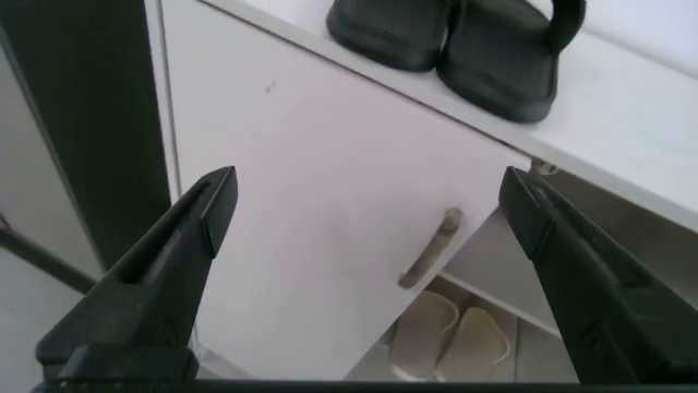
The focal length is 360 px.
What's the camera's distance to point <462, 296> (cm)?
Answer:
58.6 cm
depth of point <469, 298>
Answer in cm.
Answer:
58.5 cm
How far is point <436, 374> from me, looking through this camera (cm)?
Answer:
52.7 cm
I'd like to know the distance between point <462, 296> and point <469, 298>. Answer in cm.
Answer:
1.1 cm
